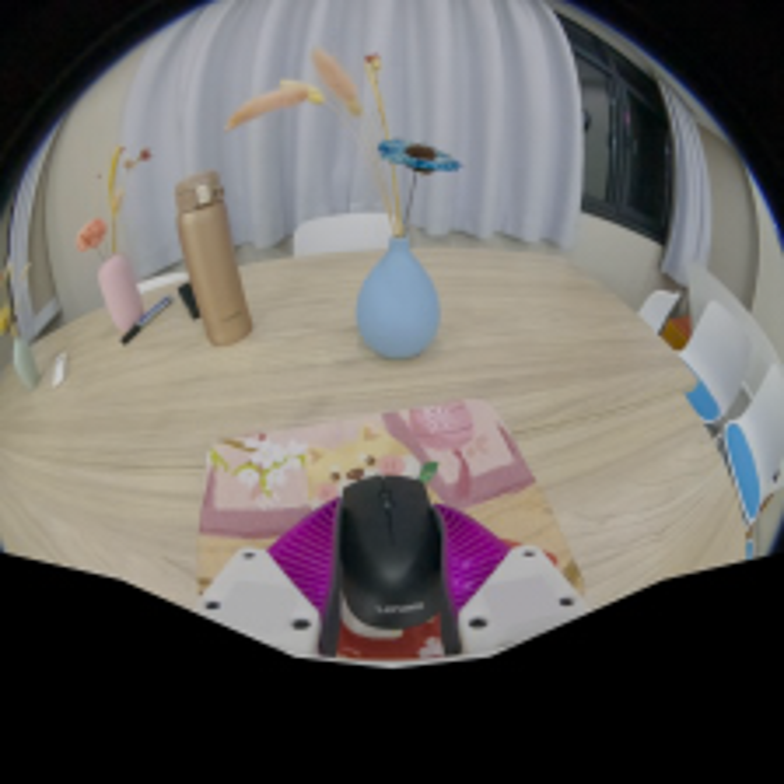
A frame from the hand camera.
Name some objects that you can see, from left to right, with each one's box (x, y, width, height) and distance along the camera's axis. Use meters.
1. gold bottle: [175, 172, 77, 174], 0.240 m
2. pink floral mouse pad: [200, 399, 381, 193], 0.239 m
3. white chair: [294, 214, 98, 42], 0.870 m
4. blue vase: [357, 238, 84, 122], 0.270 m
5. blue artificial flower: [378, 140, 84, 32], 0.179 m

